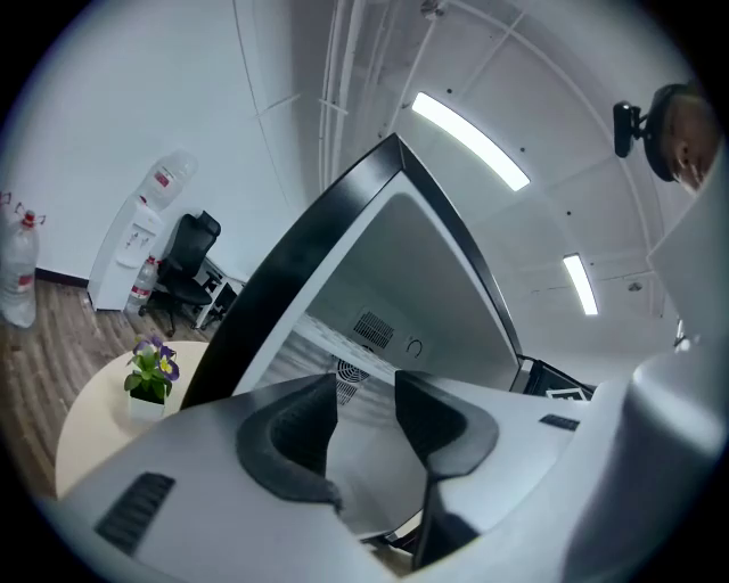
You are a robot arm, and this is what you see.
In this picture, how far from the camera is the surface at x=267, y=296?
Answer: 7.5 cm from the camera.
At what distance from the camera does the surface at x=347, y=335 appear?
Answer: Maybe 30.8 cm.
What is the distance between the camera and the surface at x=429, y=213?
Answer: Around 11.2 cm.
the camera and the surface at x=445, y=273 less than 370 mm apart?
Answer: Yes.
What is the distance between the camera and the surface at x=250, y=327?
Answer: Close to 7.2 cm.
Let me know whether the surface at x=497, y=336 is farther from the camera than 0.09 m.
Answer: Yes.
